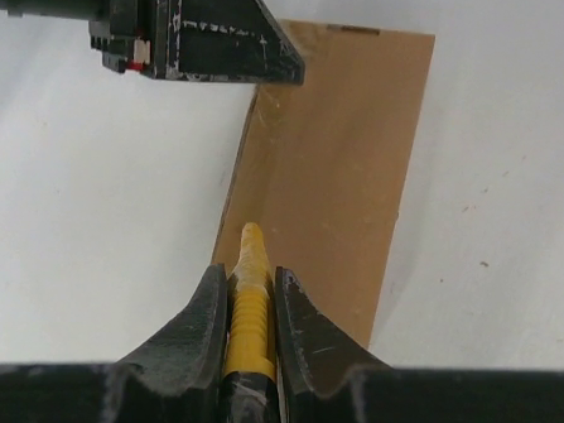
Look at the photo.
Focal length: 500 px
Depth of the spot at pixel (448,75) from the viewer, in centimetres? around 31.8 cm
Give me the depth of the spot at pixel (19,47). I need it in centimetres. around 38.9 cm
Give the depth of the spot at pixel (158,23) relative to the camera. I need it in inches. around 8.1 in
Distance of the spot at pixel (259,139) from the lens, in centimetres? around 28.0 cm
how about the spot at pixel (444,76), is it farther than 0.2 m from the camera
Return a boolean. true
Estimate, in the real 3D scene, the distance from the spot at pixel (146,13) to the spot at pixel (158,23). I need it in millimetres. around 12 mm
